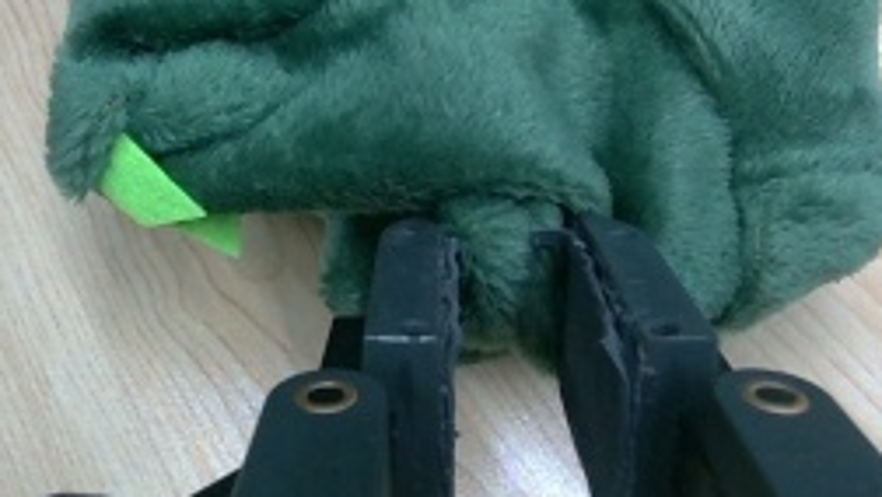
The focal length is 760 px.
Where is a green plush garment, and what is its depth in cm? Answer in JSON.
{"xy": [484, 19], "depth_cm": 9.5}
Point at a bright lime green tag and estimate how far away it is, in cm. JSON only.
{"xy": [138, 187], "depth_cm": 9.3}
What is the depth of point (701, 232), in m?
0.112
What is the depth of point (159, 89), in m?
0.092
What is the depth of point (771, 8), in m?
0.125
